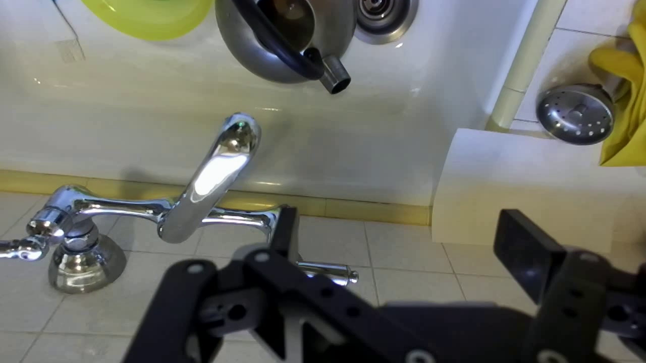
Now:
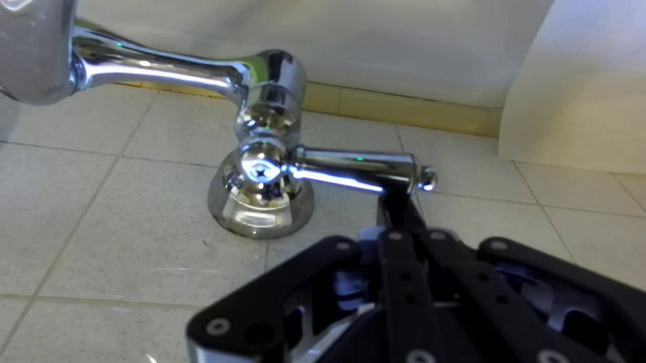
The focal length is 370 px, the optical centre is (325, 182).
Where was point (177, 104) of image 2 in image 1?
hidden
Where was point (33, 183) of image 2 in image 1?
[150, 274]
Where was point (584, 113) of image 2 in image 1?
[485, 210]
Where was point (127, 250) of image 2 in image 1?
hidden
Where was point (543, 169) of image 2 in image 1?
[462, 247]
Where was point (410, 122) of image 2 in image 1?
[373, 219]
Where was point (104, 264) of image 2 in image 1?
hidden
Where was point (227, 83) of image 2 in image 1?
[261, 223]
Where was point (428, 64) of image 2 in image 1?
[381, 182]
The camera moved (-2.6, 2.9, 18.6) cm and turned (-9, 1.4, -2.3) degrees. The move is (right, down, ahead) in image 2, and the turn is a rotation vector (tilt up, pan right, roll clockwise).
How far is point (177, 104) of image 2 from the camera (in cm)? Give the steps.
Same point in image 1: hidden, so can't triangulate
Depth by eye: about 31.6 cm
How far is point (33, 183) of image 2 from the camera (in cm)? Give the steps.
Same point in image 1: (150, 274)
Lens distortion: small
Without the rotation = (150, 274) rotated by (9, -1.4, 2.3) degrees = (141, 208)
Disparity in x = 141 - 33 = 108 px
Pixels from centre = 141 - 325 = -184 px
Depth = (focal length * move right - pixels from centre * move ahead) / disparity = (370 * (-2.6) - (-184) * 18.6) / 108 = (-962 - (-3422.4)) / 108 = 2460.4 / 108 = 22.8 cm
